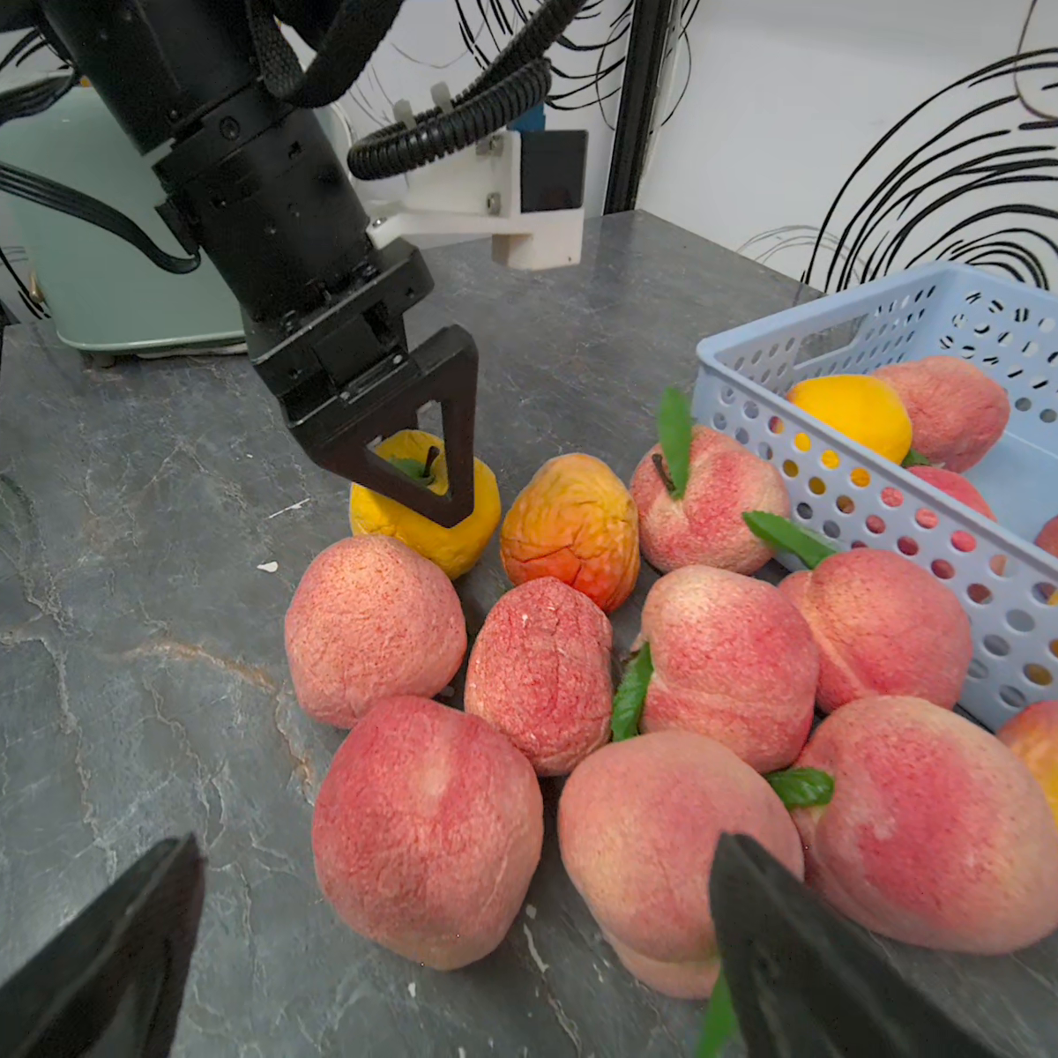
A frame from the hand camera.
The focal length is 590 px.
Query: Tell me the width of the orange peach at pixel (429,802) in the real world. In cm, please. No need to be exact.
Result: Roughly 7 centimetres
